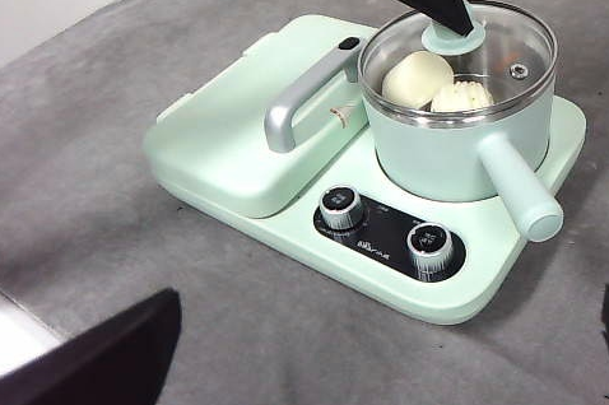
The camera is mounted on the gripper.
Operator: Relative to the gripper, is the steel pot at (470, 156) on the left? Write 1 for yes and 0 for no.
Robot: 0
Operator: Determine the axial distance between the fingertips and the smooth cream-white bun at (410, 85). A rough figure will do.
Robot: 37 cm.
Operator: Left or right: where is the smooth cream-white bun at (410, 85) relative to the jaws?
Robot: Right.
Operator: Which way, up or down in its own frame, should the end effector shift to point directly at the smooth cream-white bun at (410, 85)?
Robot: Down.
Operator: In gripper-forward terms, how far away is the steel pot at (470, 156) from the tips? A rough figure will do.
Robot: 29 cm.
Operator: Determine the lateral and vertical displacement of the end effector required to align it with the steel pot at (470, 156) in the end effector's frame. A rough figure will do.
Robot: 6 cm right, then 7 cm down.
